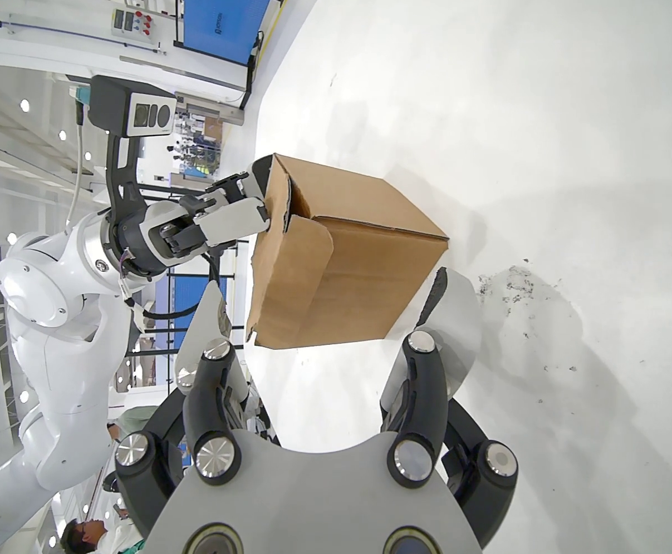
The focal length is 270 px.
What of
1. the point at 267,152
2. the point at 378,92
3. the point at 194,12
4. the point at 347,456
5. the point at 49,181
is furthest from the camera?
the point at 49,181

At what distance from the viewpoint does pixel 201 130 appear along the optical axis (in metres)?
4.12

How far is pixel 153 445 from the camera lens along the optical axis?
0.217 feet

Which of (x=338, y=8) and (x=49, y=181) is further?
(x=49, y=181)

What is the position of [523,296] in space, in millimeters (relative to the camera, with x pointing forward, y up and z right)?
(110, -8, 75)

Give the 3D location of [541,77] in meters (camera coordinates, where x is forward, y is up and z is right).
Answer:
(0.103, 0.080, 0.082)

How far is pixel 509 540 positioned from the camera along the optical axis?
0.11 m

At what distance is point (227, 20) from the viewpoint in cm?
295.9

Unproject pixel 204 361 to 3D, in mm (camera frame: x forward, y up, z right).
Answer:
(84, -27, -43)

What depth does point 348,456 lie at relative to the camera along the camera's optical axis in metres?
0.06

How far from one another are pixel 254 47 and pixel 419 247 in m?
4.56

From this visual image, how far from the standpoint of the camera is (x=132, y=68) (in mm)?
3117

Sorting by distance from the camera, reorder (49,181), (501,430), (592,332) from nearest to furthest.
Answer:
(592,332) → (501,430) → (49,181)

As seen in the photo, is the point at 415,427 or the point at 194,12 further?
the point at 194,12

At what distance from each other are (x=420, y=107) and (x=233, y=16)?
4.22 m

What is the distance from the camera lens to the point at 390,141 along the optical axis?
0.19 metres

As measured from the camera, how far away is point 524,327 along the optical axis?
0.11m

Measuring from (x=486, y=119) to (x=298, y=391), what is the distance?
32.1 centimetres

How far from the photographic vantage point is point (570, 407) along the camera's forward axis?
9.3 cm

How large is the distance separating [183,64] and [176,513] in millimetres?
4869

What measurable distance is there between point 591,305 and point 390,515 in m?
0.09

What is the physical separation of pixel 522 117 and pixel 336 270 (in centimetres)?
10.4
